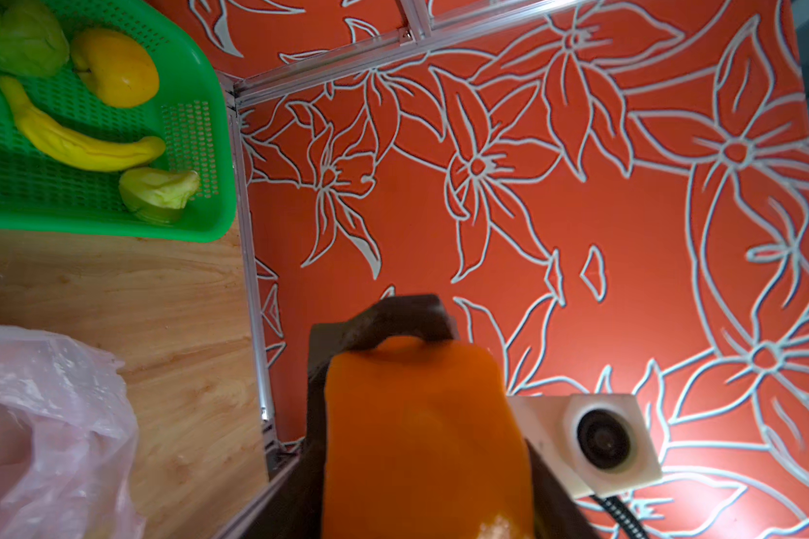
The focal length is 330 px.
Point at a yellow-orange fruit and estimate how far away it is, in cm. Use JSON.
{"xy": [115, 65], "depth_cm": 37.3}
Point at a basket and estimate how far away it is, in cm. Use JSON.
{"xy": [97, 226], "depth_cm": 31.1}
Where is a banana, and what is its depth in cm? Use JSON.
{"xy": [78, 146], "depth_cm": 35.4}
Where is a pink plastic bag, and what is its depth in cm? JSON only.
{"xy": [33, 418], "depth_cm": 27.4}
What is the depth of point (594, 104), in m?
0.545
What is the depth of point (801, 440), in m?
0.482
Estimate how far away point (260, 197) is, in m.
0.707
